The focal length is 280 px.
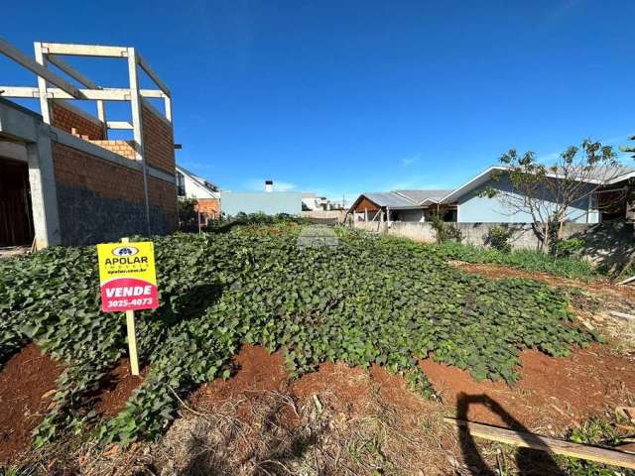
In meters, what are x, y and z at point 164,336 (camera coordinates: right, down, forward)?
(-1.59, 1.03, 2.88)

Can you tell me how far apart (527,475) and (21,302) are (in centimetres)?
501

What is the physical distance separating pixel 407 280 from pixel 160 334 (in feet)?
10.7

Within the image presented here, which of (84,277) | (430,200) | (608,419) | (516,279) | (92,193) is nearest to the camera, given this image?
(608,419)

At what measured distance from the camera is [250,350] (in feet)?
9.76

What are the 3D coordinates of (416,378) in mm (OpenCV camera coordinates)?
(1018, 1448, 2859)

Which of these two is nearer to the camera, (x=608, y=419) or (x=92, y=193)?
(x=608, y=419)

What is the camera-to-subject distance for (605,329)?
4.02 m

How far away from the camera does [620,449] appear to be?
2299 mm

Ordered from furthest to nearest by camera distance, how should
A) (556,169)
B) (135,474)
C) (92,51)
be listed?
(556,169)
(92,51)
(135,474)

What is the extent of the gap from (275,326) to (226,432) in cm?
113

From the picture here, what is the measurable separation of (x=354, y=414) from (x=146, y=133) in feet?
29.7

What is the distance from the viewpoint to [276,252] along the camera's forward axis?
4.46 meters

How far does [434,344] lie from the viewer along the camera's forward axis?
319 cm

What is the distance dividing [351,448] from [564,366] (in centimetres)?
289

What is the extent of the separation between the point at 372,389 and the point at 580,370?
263cm

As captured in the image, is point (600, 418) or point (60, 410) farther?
point (600, 418)

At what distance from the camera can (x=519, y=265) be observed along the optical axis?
7871 millimetres

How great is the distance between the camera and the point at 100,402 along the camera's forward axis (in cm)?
231

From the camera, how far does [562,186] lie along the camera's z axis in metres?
9.06

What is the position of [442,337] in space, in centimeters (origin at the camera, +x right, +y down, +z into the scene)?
(147, 118, 327)

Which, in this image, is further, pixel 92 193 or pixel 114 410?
pixel 92 193

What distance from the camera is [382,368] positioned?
2.99 meters
